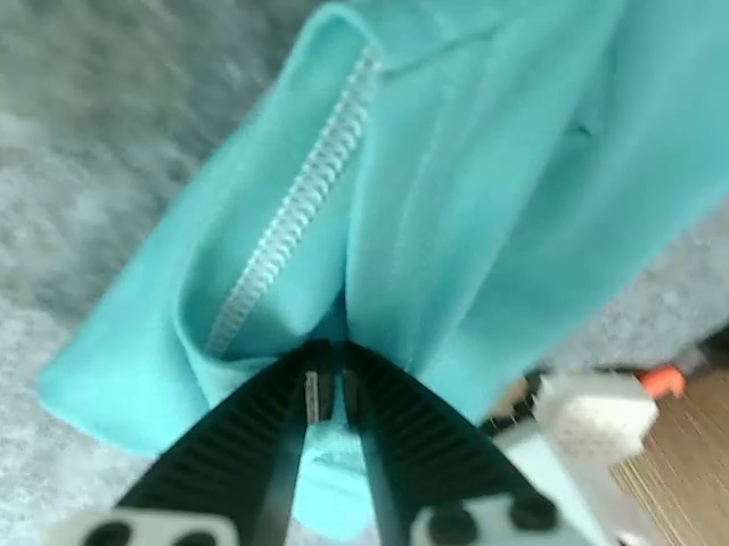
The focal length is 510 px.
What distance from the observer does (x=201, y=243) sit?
10.9 centimetres

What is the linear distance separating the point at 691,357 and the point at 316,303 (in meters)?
0.191

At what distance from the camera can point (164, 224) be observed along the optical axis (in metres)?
0.114

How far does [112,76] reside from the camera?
0.095 metres

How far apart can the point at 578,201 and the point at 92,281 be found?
12.4 cm

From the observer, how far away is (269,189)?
4.18 inches

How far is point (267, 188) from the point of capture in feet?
0.347

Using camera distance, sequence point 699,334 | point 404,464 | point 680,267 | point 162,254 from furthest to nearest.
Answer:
point 699,334 > point 680,267 > point 162,254 > point 404,464

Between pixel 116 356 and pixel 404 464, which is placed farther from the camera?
pixel 116 356

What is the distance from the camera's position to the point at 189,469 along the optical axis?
0.287 ft

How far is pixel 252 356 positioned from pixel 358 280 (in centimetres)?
3.2

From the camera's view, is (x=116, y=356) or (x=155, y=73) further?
(x=116, y=356)

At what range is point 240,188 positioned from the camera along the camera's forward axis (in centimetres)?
10.5

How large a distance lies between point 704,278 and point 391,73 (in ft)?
0.531

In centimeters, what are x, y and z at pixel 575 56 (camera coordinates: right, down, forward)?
(4.3, -4.4, 10.4)

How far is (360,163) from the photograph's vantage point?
10.3 centimetres

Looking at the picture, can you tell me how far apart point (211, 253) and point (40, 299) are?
0.047 m

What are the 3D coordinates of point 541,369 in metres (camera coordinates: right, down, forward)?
(0.070, 0.037, 0.203)

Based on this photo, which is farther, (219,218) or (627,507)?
(627,507)

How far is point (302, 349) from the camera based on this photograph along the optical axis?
124 millimetres

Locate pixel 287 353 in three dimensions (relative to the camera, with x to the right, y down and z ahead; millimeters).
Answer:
(-18, 19, 124)

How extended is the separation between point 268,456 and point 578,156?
4.01 inches

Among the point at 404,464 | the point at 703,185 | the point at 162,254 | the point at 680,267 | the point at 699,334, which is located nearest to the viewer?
the point at 404,464
